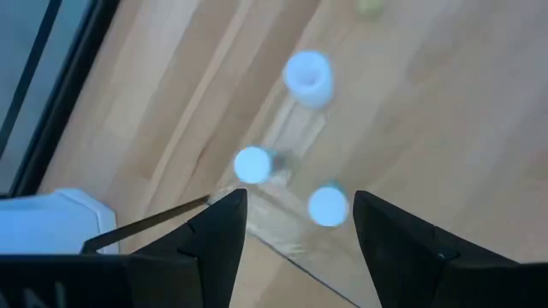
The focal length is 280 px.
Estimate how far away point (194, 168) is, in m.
0.327
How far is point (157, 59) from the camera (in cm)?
33.2
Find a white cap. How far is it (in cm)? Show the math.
Position in the image: (253, 167)
Endpoints: (234, 165), (272, 165)
Apparent size = 272 - 234 = 38 px
Actual size ≈ 2.8 cm
Depth = focal length × actual size / apparent size = 280 × 2.8 / 38 = 20.6 cm
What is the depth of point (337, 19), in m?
0.241
